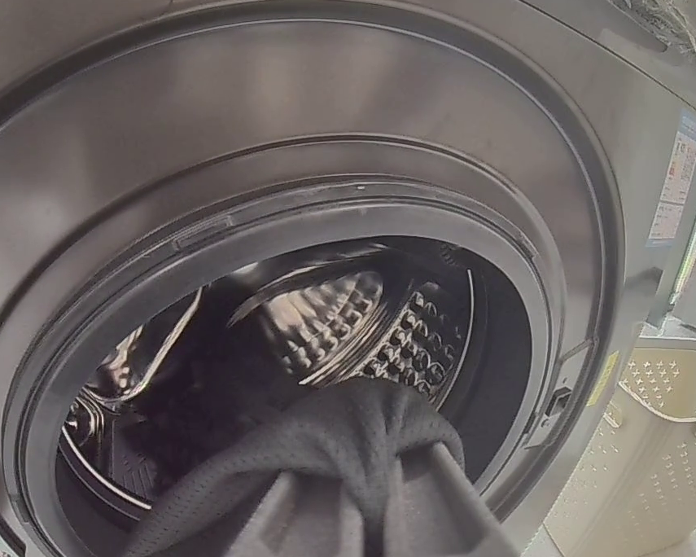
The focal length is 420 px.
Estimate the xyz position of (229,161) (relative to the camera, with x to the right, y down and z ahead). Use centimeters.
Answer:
(-4.2, -3.9, 14.0)

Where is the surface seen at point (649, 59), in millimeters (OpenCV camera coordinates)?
(187, -124, 199)

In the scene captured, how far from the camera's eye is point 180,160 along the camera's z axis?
132mm

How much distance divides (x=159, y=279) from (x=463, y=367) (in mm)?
278

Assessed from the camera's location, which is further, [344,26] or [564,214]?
[564,214]

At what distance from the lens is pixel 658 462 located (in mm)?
539

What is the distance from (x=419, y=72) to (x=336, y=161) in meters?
0.049

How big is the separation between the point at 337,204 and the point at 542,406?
263 millimetres

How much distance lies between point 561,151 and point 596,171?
0.123ft

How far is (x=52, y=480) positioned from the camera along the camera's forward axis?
164 mm

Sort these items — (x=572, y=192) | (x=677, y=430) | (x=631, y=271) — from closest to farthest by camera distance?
(x=572, y=192)
(x=631, y=271)
(x=677, y=430)

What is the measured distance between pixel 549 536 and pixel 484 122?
82.7cm

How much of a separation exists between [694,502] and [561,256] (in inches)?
30.06

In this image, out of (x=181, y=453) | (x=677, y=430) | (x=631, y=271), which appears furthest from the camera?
(x=677, y=430)

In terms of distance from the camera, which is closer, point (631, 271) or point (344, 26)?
point (344, 26)

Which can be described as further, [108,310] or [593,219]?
[593,219]

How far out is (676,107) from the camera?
236mm

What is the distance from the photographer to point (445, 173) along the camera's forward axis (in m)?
0.181

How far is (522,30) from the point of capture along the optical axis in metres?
0.154

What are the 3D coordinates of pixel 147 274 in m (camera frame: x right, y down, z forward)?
(-0.069, 0.001, 0.141)

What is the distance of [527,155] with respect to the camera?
0.639 ft

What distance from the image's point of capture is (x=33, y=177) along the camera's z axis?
11.3 cm

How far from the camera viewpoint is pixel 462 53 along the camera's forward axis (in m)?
0.151
